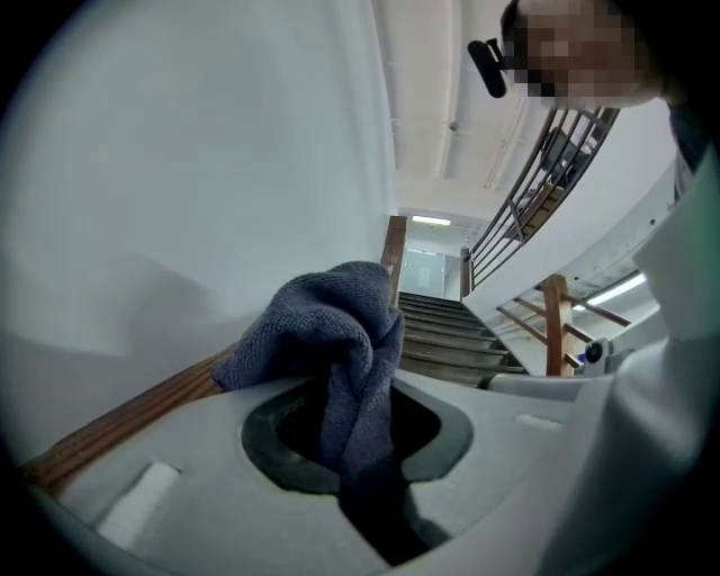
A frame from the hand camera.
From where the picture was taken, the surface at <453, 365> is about 117.3 cm away.
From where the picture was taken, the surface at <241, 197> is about 12.7 cm away.
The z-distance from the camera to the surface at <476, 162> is 261.8 cm.
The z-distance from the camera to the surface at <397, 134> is 323.3 cm.
